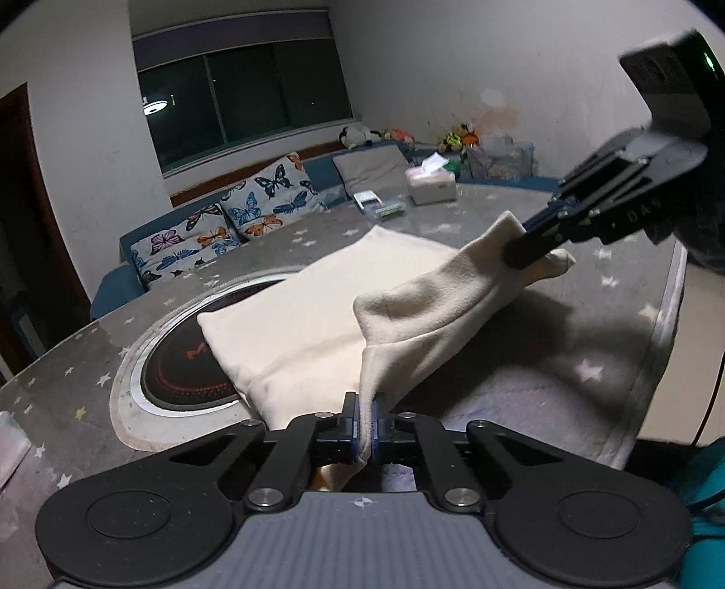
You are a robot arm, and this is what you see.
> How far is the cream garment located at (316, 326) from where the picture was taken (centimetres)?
30.7 cm.
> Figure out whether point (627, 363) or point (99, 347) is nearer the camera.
Point (627, 363).
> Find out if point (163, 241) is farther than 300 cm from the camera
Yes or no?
No.
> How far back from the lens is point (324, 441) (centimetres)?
10.3 cm.
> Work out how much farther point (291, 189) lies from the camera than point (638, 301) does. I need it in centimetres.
178.7 cm.
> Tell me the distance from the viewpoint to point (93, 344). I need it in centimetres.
41.6 cm.
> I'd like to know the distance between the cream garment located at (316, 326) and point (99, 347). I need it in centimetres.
37.5 cm.
